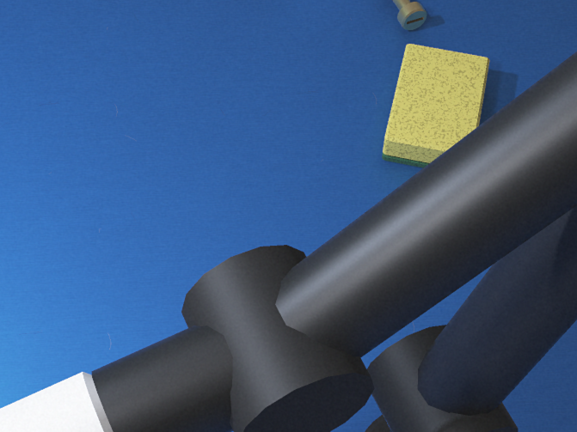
Depth ordering question: the spot at (130, 295) in front of the spot at (530, 33) relative to the camera? (Y/N)
Y

What's the camera depth reading for the sponge at (433, 104)? A rough figure will do.
~30 in

Work out how far the spot at (403, 130) is from the spot at (530, 33). A rough figure will do.
~7 in

Kindly provide the distance between the sponge at (433, 104) and the spot at (236, 290). A rough figure will do.
~16 in

Is the spot at (281, 202) nearer to the camera than the spot at (236, 290), or the other way round?
The spot at (236, 290)

